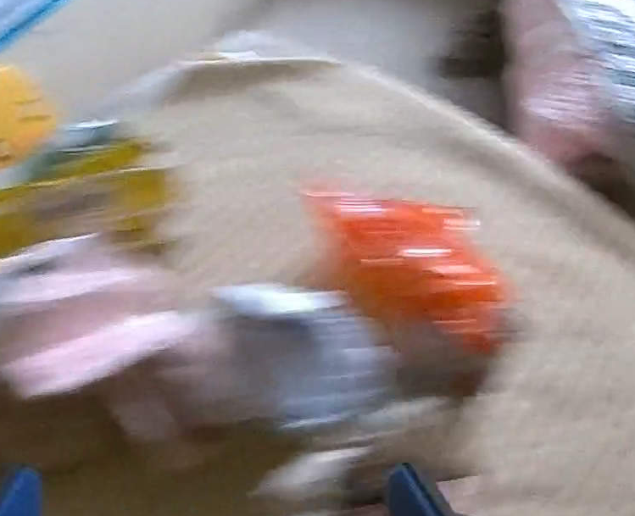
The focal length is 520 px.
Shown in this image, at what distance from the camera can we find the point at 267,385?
0.549ft

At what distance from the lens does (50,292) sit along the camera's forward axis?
15.9 centimetres

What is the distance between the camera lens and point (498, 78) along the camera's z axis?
4.251 feet

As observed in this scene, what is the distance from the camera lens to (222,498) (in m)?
0.194

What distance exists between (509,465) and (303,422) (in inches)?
4.18

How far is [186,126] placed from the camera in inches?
14.19

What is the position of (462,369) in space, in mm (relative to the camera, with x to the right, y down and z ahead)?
(60, 43, 203)

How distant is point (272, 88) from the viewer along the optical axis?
38.9cm

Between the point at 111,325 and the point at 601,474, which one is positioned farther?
the point at 601,474

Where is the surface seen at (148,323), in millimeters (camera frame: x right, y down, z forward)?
(-62, 24, 185)

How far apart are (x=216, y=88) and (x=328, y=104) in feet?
0.288

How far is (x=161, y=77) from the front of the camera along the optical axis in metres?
0.404

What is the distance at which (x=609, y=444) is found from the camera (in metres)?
0.211

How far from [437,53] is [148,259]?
122.5 centimetres

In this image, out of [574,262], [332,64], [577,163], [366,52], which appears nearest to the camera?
[574,262]

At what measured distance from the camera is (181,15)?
1114 mm

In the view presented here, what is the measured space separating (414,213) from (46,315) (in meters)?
0.175

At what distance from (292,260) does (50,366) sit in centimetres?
15.1

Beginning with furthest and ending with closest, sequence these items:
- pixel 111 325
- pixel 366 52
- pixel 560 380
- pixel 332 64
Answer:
pixel 366 52
pixel 332 64
pixel 560 380
pixel 111 325

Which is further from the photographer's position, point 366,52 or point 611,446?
point 366,52

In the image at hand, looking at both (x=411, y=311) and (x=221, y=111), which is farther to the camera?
(x=221, y=111)

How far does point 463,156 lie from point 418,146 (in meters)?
0.031

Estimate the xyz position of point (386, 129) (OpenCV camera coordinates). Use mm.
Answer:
(50, -90, 357)
